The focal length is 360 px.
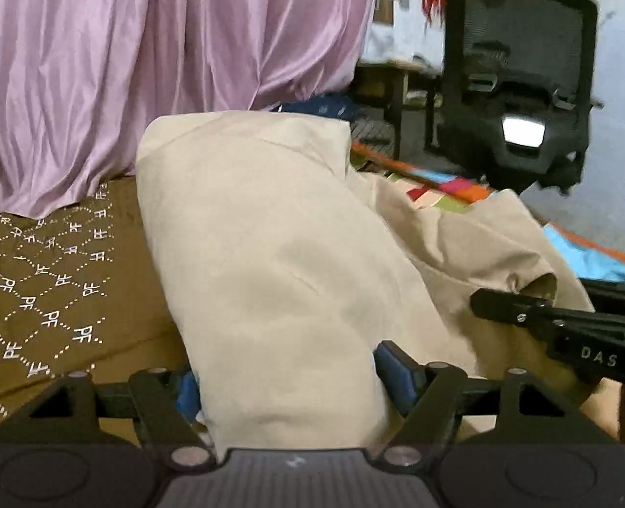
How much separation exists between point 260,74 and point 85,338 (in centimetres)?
112.2

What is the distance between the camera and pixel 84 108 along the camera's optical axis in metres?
0.751

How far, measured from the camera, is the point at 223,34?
3.505 feet

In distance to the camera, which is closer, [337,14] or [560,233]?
[560,233]

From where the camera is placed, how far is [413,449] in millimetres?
60

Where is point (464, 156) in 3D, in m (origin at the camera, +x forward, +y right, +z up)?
(0.944, 0.436, 0.281)

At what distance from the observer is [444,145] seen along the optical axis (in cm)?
100.9

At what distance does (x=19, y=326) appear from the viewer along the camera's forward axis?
1.167 feet

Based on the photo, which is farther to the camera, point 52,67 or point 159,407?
point 52,67

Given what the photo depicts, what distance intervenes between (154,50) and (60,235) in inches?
27.61

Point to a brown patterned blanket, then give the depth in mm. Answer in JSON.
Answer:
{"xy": [1, 296], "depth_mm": 398}

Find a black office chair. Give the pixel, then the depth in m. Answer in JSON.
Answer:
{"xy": [518, 72], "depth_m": 0.747}

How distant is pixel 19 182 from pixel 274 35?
983 mm

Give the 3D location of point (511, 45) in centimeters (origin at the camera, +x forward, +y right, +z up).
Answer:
(72.3, 52.5, 54.8)

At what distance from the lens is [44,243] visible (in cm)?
54.9

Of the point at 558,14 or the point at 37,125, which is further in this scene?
the point at 37,125

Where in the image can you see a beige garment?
(274, 238)

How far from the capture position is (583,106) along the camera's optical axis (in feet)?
2.414

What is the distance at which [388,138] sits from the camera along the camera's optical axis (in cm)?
117.6

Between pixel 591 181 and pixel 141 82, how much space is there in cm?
198.8
